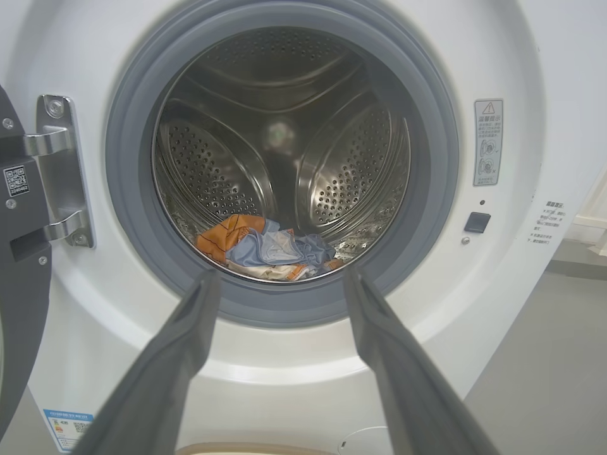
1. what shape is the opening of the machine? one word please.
round
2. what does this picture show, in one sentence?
it shows a gripper in front of an open washing machine with a small pile of laundry inside.
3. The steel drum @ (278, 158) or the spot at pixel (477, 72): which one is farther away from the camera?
steel drum @ (278, 158)
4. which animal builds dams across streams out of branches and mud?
a beaver
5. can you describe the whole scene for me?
a white front-loading washing machine stands open, with a few orange and light blue cloths lying at the bottom of its shiny metal interior. the dark door is swung open to the left, and two dark gripper fingers reach in from the bottom of the view. the floor around it looks grey.
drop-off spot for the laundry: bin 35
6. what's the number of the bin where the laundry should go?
the laundry should go in bin 35.
